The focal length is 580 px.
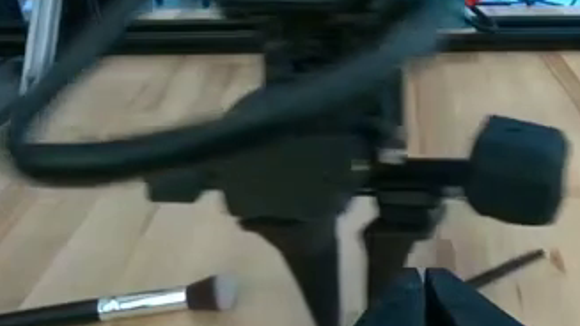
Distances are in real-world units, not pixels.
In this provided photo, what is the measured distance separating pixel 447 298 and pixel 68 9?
679 millimetres

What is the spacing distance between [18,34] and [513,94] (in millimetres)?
578

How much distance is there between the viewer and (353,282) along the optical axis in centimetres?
32.5

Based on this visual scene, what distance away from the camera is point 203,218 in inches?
15.62

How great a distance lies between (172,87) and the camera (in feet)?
2.00

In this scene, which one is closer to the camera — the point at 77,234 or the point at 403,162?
the point at 403,162

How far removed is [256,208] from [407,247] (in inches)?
2.80

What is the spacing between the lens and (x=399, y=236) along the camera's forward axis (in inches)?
9.22

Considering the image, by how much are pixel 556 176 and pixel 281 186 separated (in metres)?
0.10

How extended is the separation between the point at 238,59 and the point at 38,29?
0.667 ft

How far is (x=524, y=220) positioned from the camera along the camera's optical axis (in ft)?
0.68

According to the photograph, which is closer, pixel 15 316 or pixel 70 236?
pixel 15 316

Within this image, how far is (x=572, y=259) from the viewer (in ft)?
1.05

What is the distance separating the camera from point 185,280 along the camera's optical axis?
34.3 centimetres

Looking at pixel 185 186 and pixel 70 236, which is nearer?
pixel 185 186

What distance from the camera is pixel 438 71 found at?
0.59 metres

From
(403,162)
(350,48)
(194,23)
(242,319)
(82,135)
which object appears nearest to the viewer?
(350,48)

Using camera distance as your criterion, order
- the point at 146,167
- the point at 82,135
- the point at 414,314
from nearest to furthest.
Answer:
the point at 414,314, the point at 146,167, the point at 82,135

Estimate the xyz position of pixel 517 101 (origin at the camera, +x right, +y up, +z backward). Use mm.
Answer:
(209, 57, -512)

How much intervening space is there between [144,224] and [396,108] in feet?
0.72

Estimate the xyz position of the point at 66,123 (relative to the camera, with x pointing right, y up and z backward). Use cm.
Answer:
(-19.6, 3.4, -55.2)

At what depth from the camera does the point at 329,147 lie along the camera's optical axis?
0.18 metres

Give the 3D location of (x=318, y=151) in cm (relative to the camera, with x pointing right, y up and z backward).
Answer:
(1.0, 0.4, -18.6)
